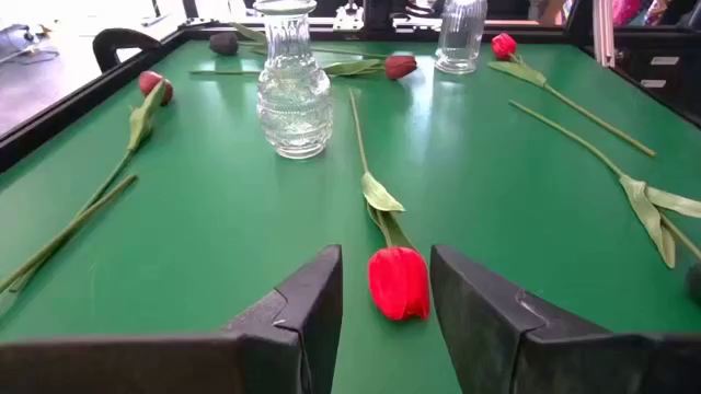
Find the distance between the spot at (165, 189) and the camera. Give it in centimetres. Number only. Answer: 31.2
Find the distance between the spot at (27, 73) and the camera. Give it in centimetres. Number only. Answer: 259.5
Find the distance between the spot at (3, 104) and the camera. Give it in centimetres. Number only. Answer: 219.9
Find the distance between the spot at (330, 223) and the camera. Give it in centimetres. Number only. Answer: 27.9
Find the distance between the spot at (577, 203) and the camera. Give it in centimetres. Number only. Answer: 30.0
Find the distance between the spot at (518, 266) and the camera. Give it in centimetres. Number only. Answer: 24.7
